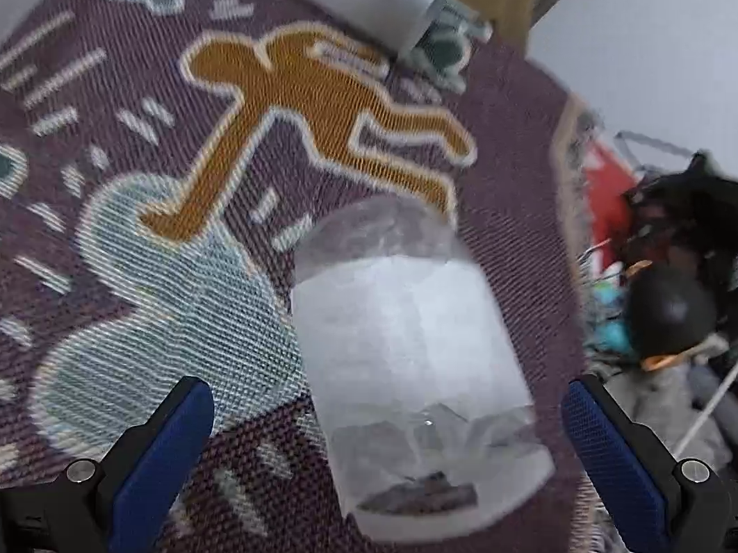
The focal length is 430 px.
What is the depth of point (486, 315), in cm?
13.2
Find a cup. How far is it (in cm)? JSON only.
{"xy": [415, 372], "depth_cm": 11.0}
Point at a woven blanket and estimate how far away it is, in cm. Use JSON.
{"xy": [33, 212], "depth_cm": 12.4}
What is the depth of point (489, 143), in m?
0.29
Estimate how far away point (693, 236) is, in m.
0.31
